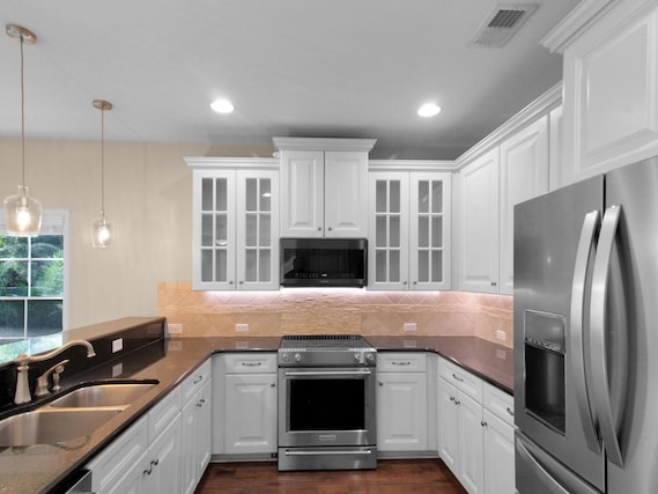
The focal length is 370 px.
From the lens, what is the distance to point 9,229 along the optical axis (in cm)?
169

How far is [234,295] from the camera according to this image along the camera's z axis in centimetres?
333

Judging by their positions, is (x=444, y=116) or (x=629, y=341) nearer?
(x=629, y=341)

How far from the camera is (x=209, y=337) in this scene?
3269 mm

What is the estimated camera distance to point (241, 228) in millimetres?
3062

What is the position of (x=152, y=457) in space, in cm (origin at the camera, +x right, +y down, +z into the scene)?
(-80, 95, 164)

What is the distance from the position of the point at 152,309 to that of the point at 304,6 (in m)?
2.80

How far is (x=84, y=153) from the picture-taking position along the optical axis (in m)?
3.28

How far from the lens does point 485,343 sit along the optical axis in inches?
121

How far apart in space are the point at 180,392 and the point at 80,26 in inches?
75.2

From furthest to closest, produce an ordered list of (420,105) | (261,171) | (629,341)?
1. (261,171)
2. (420,105)
3. (629,341)

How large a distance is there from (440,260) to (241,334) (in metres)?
1.87

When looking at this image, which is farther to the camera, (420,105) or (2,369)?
(420,105)

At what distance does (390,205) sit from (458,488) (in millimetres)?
2116

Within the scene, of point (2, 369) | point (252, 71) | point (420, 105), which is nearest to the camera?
point (2, 369)

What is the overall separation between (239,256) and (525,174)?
2123mm

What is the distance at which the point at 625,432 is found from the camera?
37.1 inches

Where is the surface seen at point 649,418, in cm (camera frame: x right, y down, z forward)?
(75, 40, 89)

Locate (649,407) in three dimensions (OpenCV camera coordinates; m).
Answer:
(0.74, 0.37, 0.89)

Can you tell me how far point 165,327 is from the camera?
3262mm

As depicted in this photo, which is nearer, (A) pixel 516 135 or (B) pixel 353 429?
(A) pixel 516 135

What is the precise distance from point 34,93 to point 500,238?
10.4ft

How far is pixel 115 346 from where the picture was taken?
2421 mm
